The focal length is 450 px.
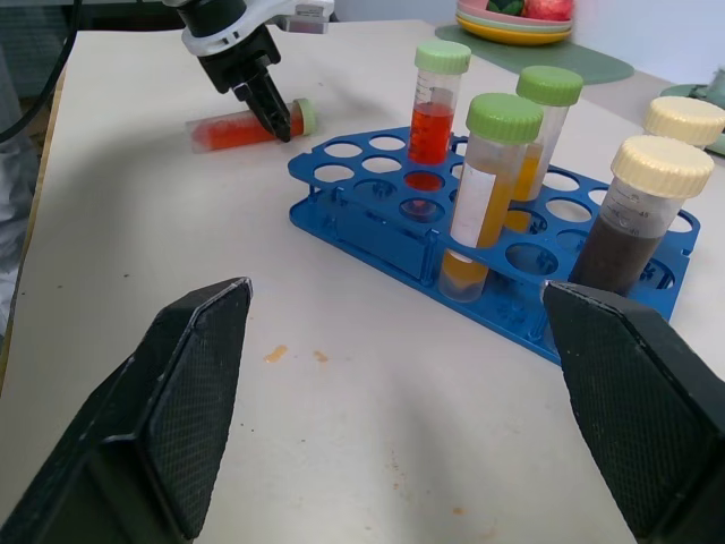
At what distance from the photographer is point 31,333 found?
0.768ft

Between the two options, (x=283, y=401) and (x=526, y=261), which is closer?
(x=283, y=401)

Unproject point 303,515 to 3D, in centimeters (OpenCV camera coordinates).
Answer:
(-2.2, 9.5, 17.3)

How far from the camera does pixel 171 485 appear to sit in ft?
0.201

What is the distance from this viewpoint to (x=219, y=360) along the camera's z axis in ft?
0.259

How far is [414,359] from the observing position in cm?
23.6

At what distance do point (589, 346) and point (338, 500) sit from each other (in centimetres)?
13.4

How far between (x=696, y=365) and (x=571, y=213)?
25.4cm

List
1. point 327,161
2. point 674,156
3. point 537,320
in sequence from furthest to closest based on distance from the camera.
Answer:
point 327,161 > point 537,320 > point 674,156

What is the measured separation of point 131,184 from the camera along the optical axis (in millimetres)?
352

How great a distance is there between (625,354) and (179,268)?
260 mm

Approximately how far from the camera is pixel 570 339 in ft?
0.294

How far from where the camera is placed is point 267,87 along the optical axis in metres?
0.381

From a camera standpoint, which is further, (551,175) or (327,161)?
(551,175)

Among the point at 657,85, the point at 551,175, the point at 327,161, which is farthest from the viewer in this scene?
the point at 657,85

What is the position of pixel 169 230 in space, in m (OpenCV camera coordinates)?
(-0.131, -0.028, 0.307)

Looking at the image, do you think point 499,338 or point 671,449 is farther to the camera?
point 499,338

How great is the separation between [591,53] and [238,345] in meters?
0.843

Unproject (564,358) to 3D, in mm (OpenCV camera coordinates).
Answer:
(42, 18, 91)

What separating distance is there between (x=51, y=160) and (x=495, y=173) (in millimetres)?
371

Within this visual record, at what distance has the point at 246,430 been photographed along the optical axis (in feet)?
0.651

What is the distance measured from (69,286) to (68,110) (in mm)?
293

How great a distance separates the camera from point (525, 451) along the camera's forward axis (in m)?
0.199
